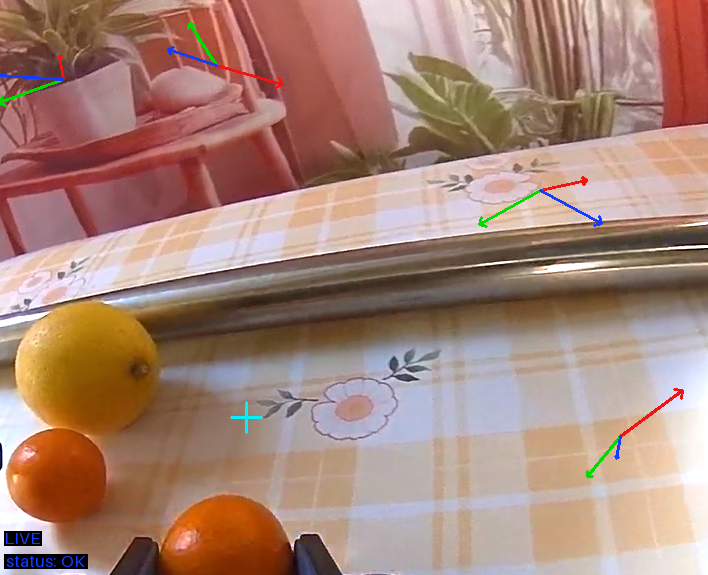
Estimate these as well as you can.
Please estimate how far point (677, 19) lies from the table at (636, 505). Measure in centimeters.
Somewhere around 52.5 centimeters.
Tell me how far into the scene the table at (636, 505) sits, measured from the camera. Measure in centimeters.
It's roughly 16.8 centimeters from the lens.
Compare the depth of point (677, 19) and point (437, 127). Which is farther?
Looks like point (437, 127).
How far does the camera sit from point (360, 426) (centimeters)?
Looks like 21.9 centimeters.
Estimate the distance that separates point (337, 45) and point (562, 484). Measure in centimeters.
52.9 centimeters or so.
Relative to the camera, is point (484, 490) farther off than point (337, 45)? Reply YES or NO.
NO
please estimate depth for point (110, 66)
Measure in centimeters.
Estimated at 63.6 centimeters.
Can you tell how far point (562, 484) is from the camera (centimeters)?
It's 18.0 centimeters away.
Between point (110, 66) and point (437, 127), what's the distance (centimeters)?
Roughly 35.2 centimeters in a straight line.
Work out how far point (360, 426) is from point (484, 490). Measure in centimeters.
~5.2 centimeters
